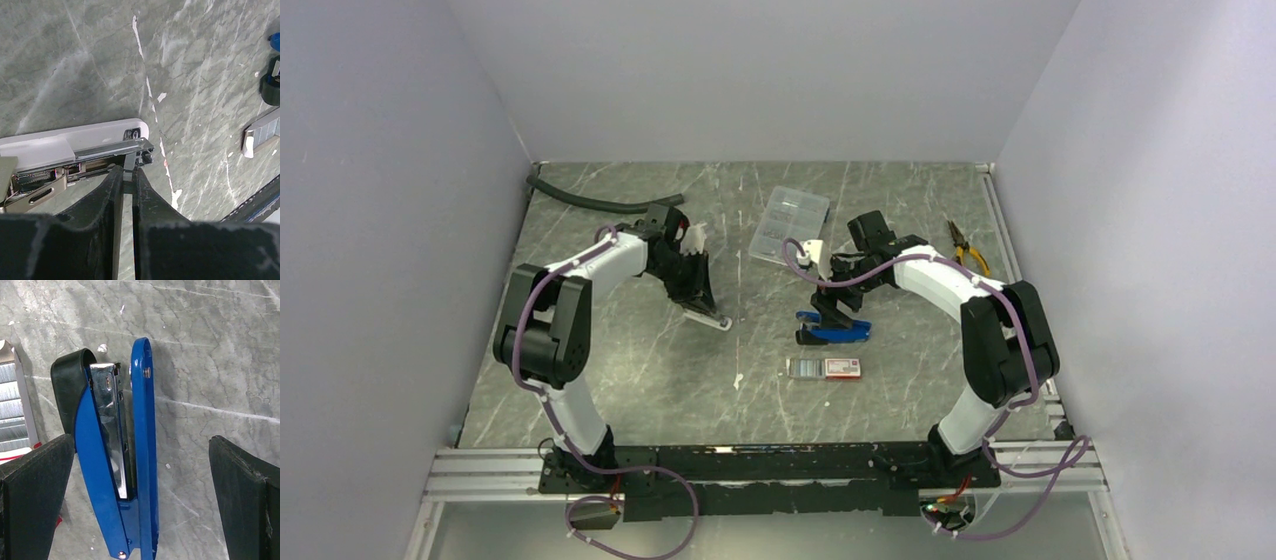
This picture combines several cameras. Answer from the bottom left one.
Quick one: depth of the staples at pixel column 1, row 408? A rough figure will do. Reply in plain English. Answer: 20 cm from the camera.
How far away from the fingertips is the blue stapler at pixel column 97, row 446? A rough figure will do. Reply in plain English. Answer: approx 4 cm
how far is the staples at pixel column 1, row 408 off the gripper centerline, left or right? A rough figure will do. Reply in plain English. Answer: Looks like 10 cm left.
